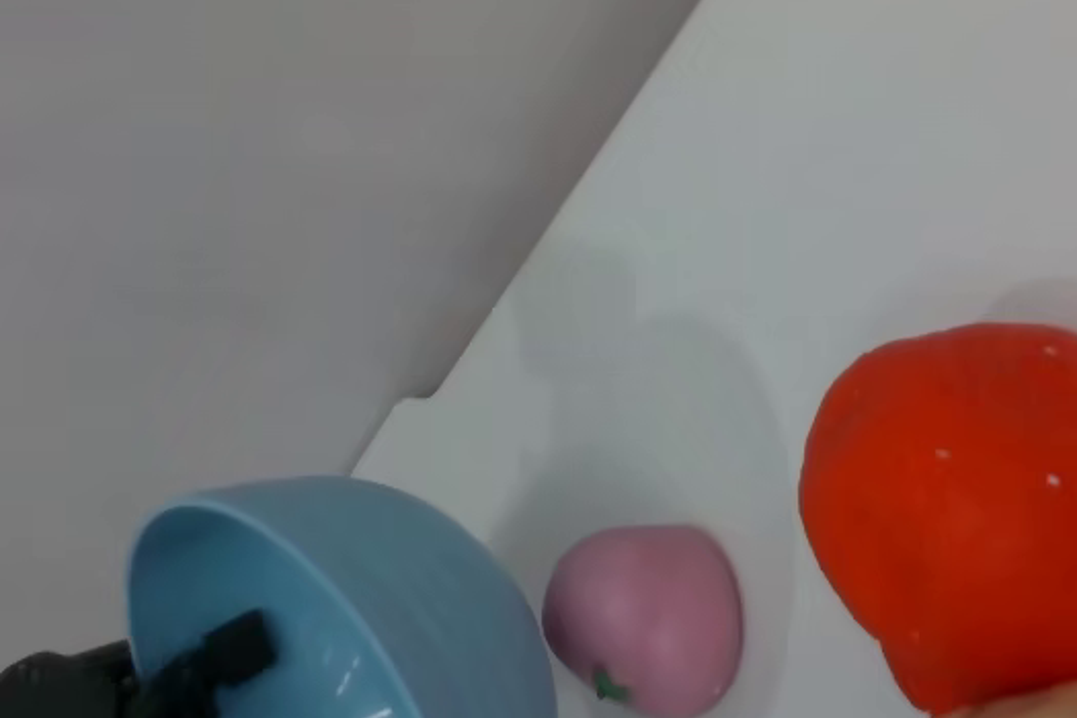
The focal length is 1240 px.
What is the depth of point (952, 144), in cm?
31.7
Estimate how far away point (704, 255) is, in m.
0.414
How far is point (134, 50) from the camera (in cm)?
43.5
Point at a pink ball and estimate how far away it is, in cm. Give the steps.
Position in the image: (643, 618)
Edges: (542, 623), (745, 623)
Apparent size = 745 − 542 = 203 px
True size ≈ 6.4 cm
Depth = focal length × true size ÷ apparent size = 1240 × 6.4 ÷ 203 = 39.1 cm
